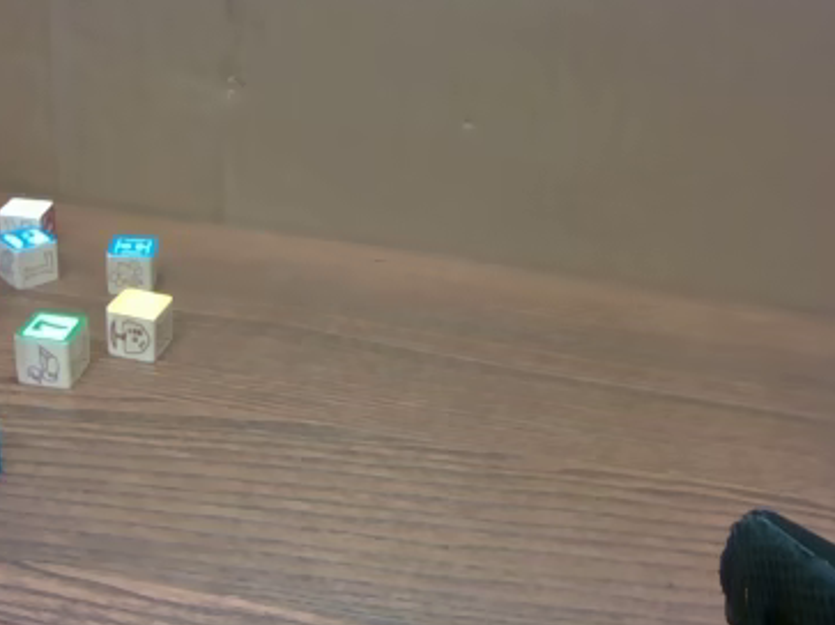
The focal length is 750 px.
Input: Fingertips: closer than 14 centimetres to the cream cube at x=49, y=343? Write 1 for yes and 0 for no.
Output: 0
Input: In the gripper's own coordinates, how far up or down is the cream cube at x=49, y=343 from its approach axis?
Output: 12.9 centimetres down
